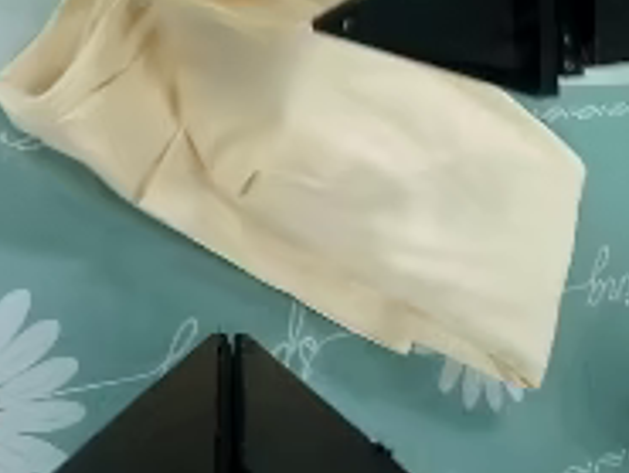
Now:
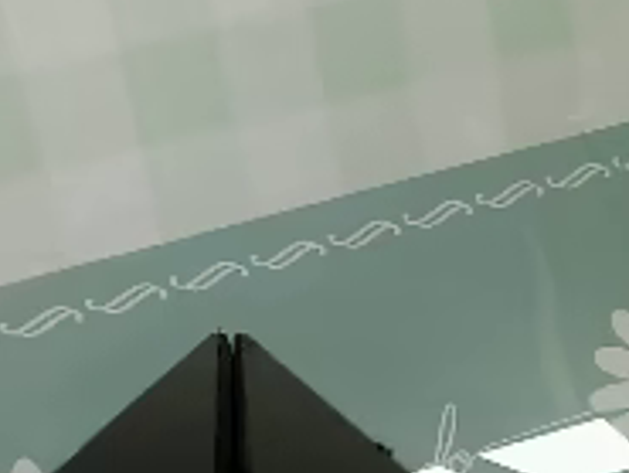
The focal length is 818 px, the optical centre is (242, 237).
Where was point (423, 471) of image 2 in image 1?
[277, 349]
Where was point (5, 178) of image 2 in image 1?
out of view
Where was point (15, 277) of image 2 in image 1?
out of view
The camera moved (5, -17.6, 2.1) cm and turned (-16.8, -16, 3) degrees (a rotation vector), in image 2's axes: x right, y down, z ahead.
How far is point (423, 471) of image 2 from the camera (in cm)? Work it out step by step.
Match in image 1: (277, 349)
Lens distortion: small
Corrected for the turn = (277, 349) rotated by (16.8, 16, -3) degrees = (517, 97)
Shift in y = 97 − 471 = -374 px
Pixels from centre = 97 − 237 = -140 px
Depth = (focal length × move down − pixels from centre × move ahead) / shift = (818 × (-17.6) − (-140) × 2.1) / (-374) = (-14396.8 − (-294)) / (-374) = -14102.8 / (-374) = 37.7 cm
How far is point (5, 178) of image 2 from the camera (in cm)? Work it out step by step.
Match in image 1: out of view, so can't triangulate
Depth by eye ≈ 31.7 cm
